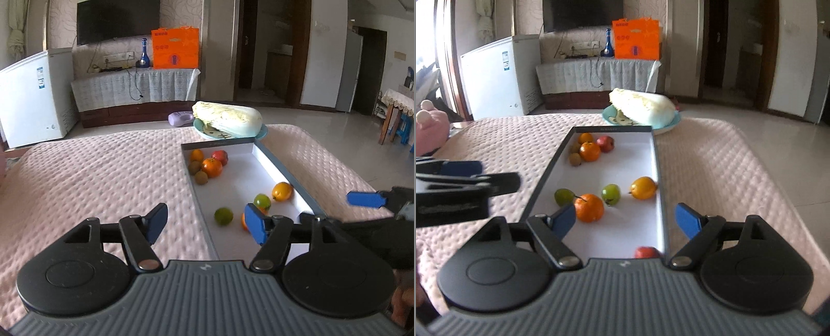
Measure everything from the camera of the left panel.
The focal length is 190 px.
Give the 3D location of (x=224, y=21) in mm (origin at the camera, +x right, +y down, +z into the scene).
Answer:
(199, -1549, 1707)

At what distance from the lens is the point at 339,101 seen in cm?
255.8

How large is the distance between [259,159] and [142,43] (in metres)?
1.830

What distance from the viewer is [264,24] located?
2722 millimetres

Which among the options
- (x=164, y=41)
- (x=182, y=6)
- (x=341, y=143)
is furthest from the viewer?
(x=341, y=143)

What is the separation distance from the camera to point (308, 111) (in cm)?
256.3

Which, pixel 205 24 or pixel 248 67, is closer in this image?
pixel 205 24

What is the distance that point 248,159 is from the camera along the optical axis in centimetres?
43.9

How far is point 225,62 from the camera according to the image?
1.975 metres

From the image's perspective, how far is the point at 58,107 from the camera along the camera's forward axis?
1.325 metres

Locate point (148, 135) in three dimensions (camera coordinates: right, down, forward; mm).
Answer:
(-164, -72, 521)

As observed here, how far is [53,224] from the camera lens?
0.246 m

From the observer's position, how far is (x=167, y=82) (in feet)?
5.322

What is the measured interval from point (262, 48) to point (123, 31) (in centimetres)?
250.9

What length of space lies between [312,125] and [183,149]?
2.202m

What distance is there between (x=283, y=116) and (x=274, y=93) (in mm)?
1117

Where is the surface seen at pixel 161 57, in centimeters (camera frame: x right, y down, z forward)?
(-39.6, -93.1, 151.1)

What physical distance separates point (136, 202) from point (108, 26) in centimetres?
206.6

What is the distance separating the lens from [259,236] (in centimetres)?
10.7

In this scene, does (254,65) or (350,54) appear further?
(254,65)

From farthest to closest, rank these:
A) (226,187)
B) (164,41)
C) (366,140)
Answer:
1. (366,140)
2. (164,41)
3. (226,187)

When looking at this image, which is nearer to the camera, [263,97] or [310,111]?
[310,111]

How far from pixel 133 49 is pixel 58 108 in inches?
39.53
